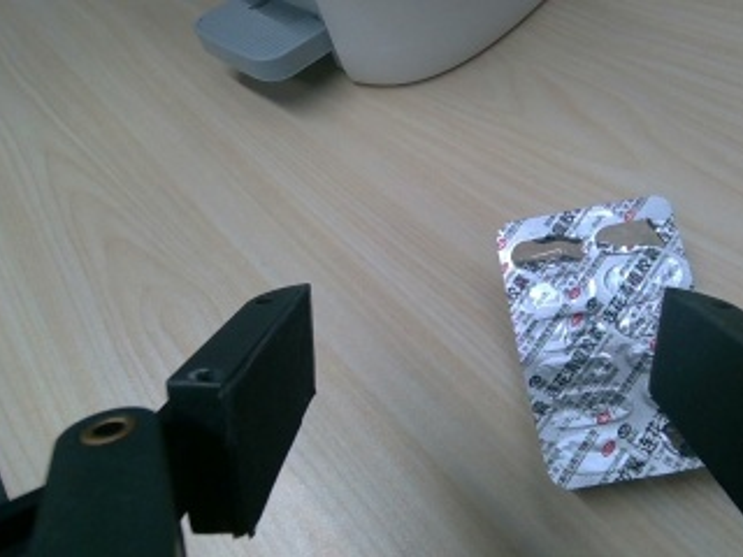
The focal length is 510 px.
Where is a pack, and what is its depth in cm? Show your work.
Pixel: (600, 349)
Opposite edges: (584, 209), (636, 478)
Size in pixels = √((636 - 584)² + (478 - 209)²) = 274 px
Actual size ≈ 8.2 cm
Depth = focal length · actual size / size in pixels = 510 · 8.2 / 274 = 15.3 cm
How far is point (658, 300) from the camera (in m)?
0.154
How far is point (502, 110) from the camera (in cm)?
22.3
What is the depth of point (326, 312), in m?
0.182
